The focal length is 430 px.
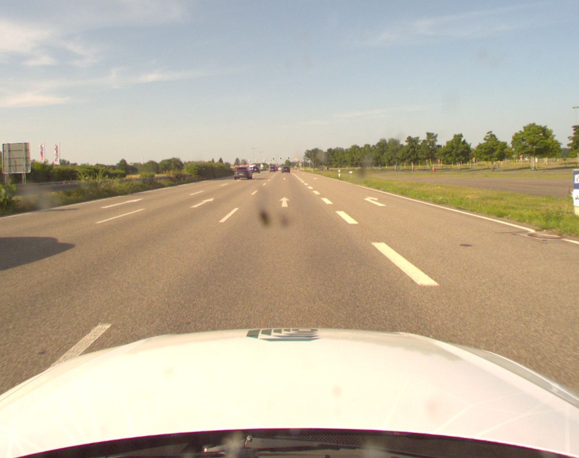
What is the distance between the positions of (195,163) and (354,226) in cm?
4172

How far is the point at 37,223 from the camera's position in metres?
12.3

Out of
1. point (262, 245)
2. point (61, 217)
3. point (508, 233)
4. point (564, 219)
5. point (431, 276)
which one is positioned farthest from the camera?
point (61, 217)

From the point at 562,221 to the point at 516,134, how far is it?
63.0 meters

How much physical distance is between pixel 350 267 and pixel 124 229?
6604 millimetres

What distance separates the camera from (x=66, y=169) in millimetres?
55870

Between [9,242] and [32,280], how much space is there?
12.2 ft

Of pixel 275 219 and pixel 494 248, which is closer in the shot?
pixel 494 248

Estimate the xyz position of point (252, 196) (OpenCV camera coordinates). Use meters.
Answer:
(-1.99, -1.72, 22.59)

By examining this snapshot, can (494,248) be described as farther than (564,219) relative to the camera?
No

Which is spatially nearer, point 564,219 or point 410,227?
point 410,227

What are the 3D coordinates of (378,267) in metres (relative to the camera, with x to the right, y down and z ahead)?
(1.30, 0.54, 6.66)

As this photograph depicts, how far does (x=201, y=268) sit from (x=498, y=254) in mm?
4925

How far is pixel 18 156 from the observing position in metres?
35.3

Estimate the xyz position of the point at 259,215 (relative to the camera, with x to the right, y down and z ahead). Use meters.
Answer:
(-1.00, -0.46, 13.81)

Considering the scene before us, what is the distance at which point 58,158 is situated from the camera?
2849 inches

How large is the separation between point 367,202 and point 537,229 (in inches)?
319

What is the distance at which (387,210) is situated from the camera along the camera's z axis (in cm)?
1475

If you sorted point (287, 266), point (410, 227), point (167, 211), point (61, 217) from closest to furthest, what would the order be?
point (287, 266) → point (410, 227) → point (61, 217) → point (167, 211)

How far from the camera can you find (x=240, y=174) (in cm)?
4976

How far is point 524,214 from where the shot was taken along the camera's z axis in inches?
472

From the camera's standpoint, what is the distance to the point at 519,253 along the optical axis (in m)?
7.69

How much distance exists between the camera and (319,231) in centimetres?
1042
